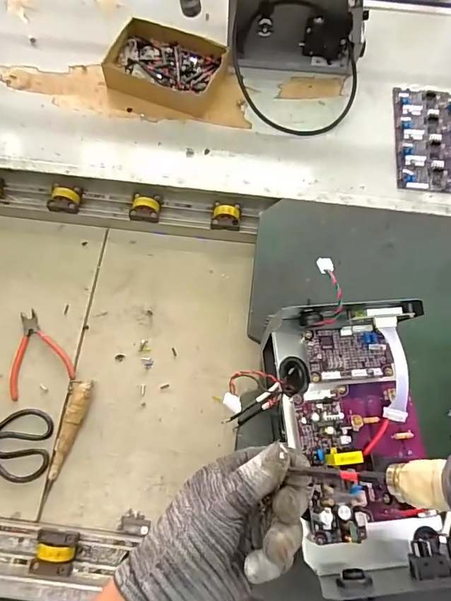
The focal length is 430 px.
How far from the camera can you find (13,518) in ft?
2.085

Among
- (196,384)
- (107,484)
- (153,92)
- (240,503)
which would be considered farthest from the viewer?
(153,92)

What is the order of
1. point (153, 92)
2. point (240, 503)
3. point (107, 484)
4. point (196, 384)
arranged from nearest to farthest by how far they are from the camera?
1. point (240, 503)
2. point (107, 484)
3. point (196, 384)
4. point (153, 92)

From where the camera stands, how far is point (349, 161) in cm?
79.4

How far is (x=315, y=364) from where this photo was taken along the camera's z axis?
475mm

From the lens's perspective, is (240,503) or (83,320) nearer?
(240,503)

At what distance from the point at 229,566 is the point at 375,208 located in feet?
1.964

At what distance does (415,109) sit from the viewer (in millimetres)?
832

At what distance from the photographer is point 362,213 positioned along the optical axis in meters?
0.723

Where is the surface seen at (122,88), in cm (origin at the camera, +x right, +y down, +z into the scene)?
(-19.6, -40.5, 82.0)

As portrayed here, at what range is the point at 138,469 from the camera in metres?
0.658

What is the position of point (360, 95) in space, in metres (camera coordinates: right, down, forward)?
(0.265, -0.404, 0.847)

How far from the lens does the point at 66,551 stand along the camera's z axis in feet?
1.884

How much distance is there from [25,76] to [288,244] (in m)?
0.628

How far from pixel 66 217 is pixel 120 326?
0.230 metres

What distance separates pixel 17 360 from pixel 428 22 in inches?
42.51

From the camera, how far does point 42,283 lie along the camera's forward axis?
30.46 inches

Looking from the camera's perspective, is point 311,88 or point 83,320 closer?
point 83,320

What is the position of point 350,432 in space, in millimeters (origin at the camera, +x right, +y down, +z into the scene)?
(131, 138, 451)

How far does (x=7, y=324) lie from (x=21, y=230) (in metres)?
0.183

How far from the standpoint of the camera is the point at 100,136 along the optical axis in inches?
31.53

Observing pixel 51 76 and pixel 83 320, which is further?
pixel 51 76

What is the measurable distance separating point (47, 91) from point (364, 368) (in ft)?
2.588
